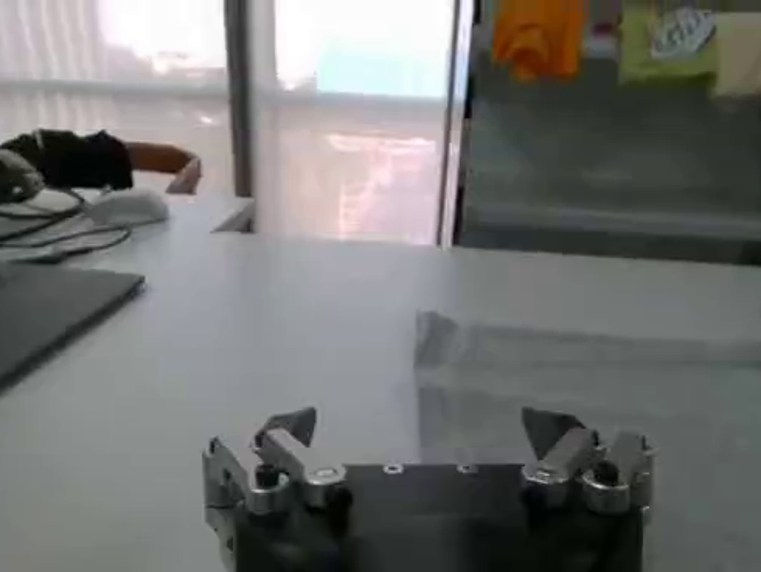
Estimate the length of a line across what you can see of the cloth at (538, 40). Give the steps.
Physical span ≈ 17.9 cm
Edge pixels: (493, 40), (581, 40)
Span in the image = 581 - 493 = 88 px
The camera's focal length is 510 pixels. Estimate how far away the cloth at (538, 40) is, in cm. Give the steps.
Depth = focal length · physical span / span in the image = 510 · 17.9 / 88 = 103.7 cm
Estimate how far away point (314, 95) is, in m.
1.69
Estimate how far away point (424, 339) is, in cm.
42.0
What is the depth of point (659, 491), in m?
0.27
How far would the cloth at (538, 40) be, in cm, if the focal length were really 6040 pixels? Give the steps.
Depth = focal length · physical span / span in the image = 6040 · 17.9 / 88 = 1228.6 cm
